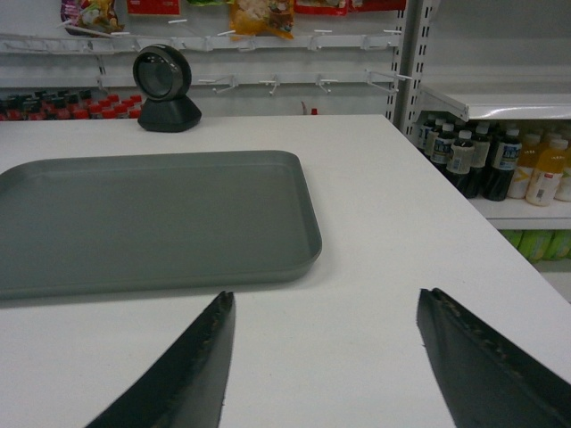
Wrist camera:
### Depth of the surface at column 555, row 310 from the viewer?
25 centimeters

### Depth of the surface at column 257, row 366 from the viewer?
21 centimeters

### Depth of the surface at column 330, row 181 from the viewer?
44 centimeters

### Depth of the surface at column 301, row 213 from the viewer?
36 centimeters

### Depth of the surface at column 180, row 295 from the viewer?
27 centimeters

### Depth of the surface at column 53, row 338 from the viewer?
23 centimeters

